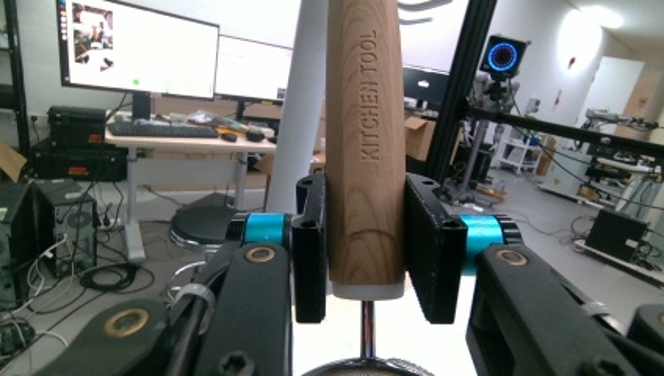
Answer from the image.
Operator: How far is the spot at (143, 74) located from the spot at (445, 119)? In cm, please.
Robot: 139.9 centimeters
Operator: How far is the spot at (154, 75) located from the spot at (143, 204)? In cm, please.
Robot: 108.7 centimeters
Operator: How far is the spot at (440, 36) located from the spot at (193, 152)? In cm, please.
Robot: 329.0 centimeters
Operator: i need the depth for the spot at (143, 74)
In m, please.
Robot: 1.558 meters
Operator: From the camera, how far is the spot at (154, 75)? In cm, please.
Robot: 158.8 centimeters
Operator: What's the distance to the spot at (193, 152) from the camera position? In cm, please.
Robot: 201.9 centimeters
